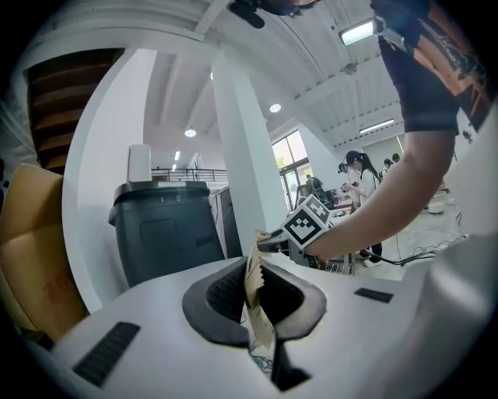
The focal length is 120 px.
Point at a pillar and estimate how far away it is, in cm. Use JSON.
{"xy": [244, 156], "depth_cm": 56.2}
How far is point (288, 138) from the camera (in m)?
5.596
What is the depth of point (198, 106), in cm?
361.0
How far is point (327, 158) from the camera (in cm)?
439.5
